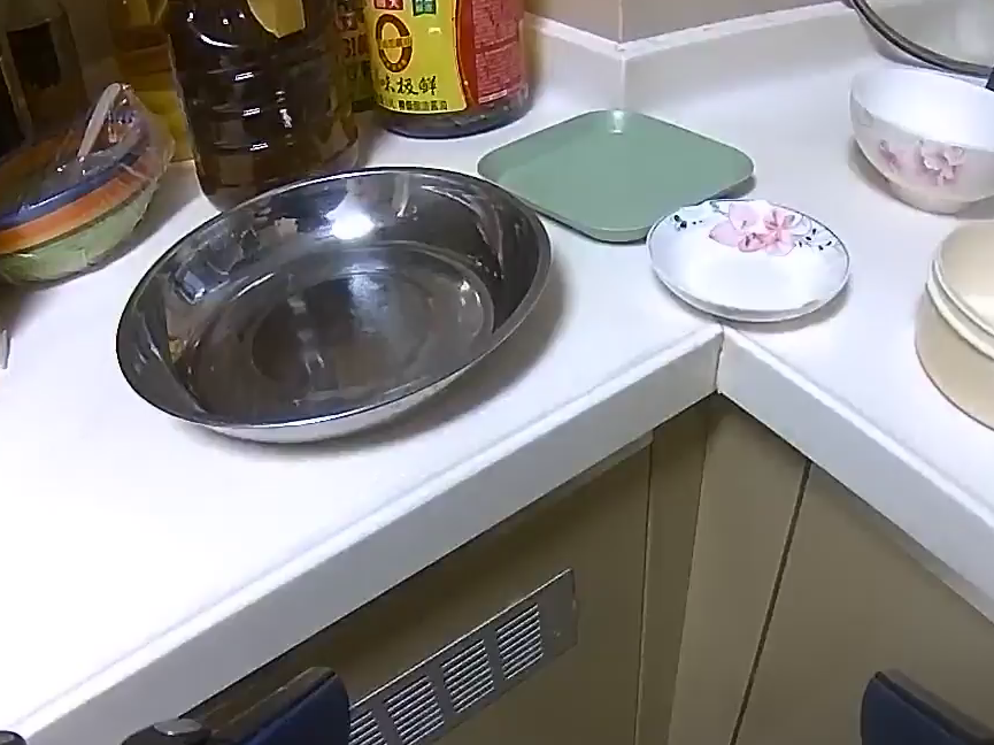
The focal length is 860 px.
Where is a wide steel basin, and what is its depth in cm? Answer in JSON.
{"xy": [336, 299], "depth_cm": 41.3}
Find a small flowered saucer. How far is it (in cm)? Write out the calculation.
Pixel: (748, 256)
Opposite edges: (649, 261), (850, 261)
Size in the image = 850 - 649 = 201 px
Actual size: about 10.3 cm
Distance from the camera = focal length * actual size / size in the image = 860 * 10.3 / 201 = 44.1 cm
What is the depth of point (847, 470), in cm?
37.7
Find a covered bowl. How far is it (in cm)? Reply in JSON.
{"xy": [59, 196], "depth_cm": 40.5}
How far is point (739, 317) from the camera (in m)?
0.396
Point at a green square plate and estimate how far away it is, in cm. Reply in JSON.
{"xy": [615, 175], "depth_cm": 50.2}
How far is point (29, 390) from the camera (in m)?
0.383
